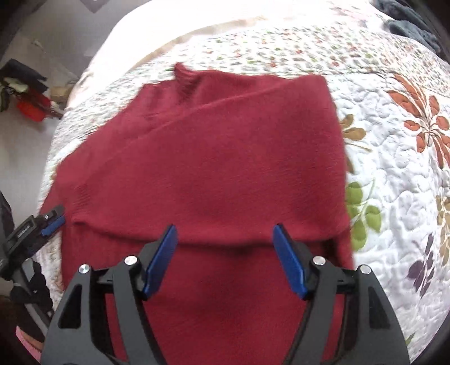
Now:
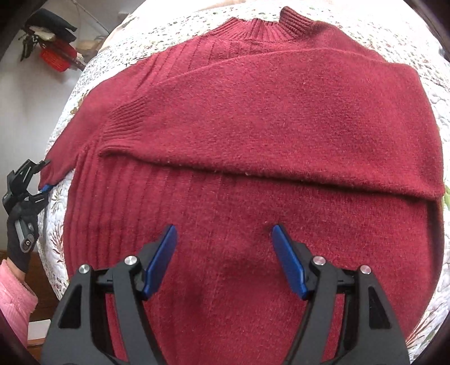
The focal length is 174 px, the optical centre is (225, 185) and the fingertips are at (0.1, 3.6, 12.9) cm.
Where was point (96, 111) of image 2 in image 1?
[64, 186]
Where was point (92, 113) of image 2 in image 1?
[62, 187]
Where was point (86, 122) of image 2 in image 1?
[60, 195]
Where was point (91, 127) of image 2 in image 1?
[64, 200]
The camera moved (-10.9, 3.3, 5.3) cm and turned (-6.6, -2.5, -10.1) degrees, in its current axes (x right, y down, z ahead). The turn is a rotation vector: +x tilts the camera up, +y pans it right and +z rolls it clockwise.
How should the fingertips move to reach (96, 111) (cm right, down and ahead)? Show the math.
Same point in image 1: (64, 186)
Lens distortion: too large to triangulate
Depth ≈ 19.6 cm
Right of the camera ≈ -20.1 cm
Down from the camera ≈ -11.6 cm
From the fingertips = (right, down, depth) − fingertips = (-20.1, -11.6, 19.6) − (0.1, 3.6, 12.9) = (-20.2, -15.2, 6.7) cm
Between the fingers? no
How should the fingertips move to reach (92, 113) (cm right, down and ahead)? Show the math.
Same point in image 1: (62, 187)
Lens distortion: too large to triangulate
Depth ≈ 19.7 cm
Right of the camera ≈ -21.2 cm
Down from the camera ≈ -11.4 cm
From the fingertips = (right, down, depth) − fingertips = (-21.2, -11.4, 19.7) − (0.1, 3.6, 12.9) = (-21.3, -15.0, 6.8) cm
Between the fingers? no
